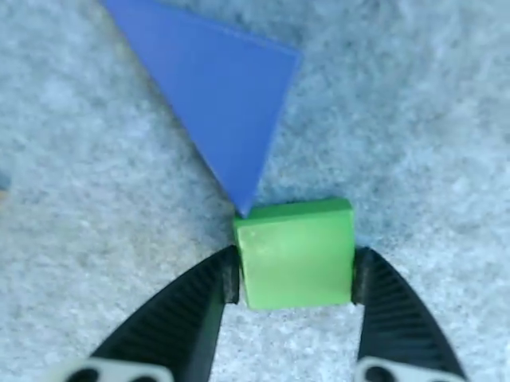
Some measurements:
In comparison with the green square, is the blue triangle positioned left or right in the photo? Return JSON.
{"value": "left"}
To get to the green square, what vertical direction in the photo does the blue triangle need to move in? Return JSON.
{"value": "down"}
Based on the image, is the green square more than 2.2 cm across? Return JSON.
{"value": true}
